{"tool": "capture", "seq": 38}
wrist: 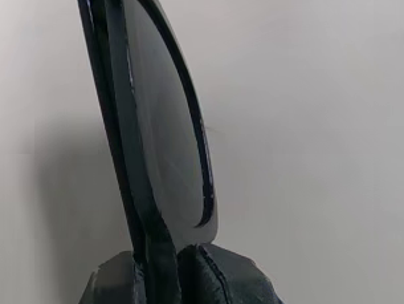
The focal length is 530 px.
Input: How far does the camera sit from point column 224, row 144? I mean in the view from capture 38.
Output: 13.8 cm.
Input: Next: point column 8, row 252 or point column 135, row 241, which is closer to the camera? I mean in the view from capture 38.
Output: Point column 135, row 241.
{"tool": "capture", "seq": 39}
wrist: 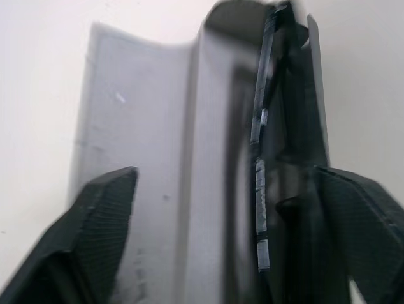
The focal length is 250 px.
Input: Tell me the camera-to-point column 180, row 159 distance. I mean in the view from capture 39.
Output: 12.6 cm.
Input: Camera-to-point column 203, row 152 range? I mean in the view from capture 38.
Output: 13.3 cm.
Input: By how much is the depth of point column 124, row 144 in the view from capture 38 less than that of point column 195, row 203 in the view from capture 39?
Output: 2.6 cm.
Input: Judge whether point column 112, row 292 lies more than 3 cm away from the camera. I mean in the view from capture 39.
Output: Yes.
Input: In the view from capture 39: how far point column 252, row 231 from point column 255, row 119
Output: 4.7 cm.
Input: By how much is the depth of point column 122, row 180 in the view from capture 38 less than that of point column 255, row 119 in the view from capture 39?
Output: 2.4 cm.
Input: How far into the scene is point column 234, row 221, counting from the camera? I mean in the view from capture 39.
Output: 10.3 cm.
